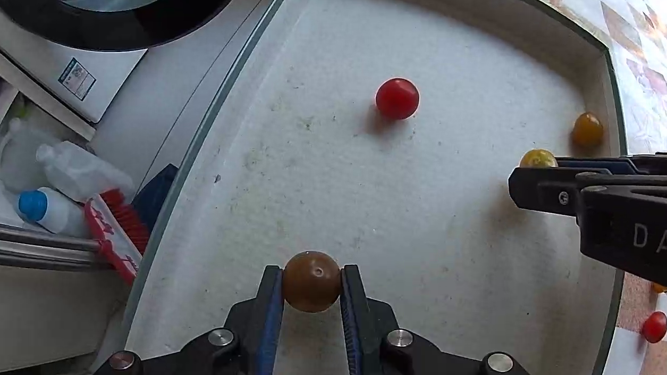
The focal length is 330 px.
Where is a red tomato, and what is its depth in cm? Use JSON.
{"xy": [396, 98], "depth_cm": 14.1}
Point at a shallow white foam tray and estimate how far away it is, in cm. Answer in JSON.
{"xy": [417, 3], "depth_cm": 18.0}
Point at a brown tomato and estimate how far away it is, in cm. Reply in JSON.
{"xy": [312, 281], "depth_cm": 11.1}
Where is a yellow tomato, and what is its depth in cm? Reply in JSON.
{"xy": [537, 157], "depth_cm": 12.9}
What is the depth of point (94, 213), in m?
0.50
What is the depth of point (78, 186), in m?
0.54
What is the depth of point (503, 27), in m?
0.18
